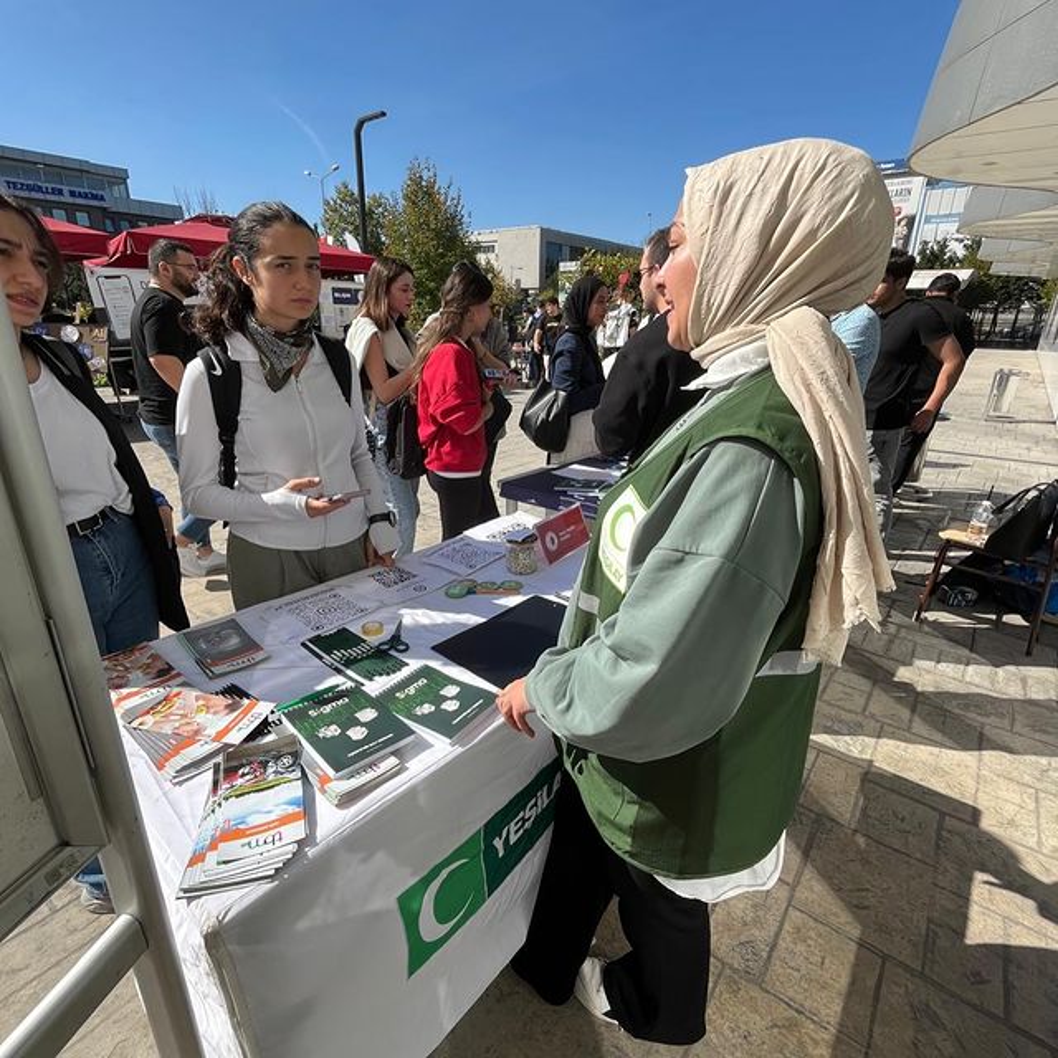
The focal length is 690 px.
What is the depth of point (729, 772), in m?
1.141
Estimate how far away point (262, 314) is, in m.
1.762
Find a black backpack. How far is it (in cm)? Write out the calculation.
Location: (233, 394)
Edge pixels: (214, 415), (344, 346)
Apparent size = sqrt((344 - 214)**2 + (415 - 346)**2) = 147 px
Physical size ~ 37.1 cm
Distance from the camera = focal length * physical size / apparent size = 690 * 37.1 / 147 = 174.1 cm
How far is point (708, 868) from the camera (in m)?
1.177
